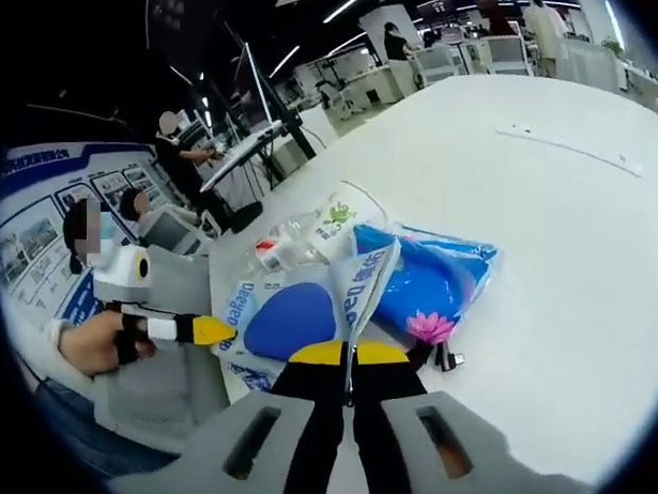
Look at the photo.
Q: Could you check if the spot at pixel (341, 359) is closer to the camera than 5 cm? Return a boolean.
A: false
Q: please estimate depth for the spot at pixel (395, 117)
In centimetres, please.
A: Around 56.2 cm.
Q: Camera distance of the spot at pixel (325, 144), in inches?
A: I'd estimate 78.7 in.
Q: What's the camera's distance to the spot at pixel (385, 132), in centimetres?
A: I'd say 50.5 cm.
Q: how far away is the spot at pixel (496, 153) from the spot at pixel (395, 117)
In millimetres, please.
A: 397 mm or so.
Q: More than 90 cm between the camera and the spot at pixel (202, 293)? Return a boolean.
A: false
